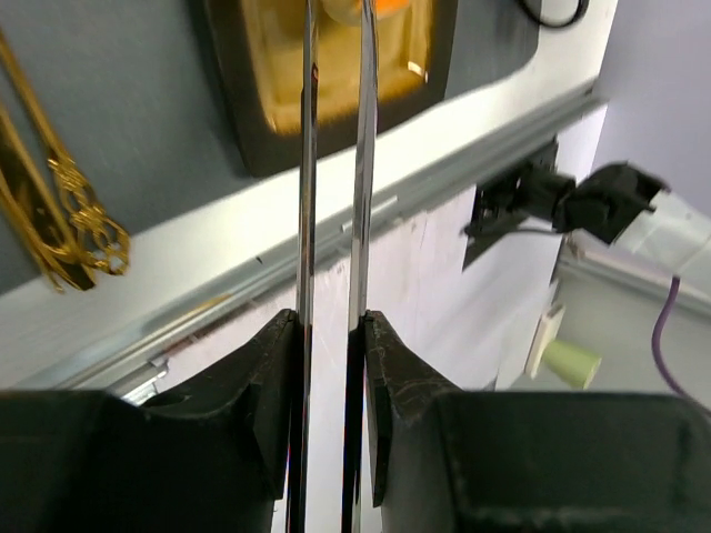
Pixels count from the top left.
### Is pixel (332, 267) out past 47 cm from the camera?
no

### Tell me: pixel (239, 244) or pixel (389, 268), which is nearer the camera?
That would be pixel (239, 244).

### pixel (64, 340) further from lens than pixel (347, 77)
no

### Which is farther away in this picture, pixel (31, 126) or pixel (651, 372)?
That's pixel (651, 372).

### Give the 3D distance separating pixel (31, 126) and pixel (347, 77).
They're about 17.8 cm apart.

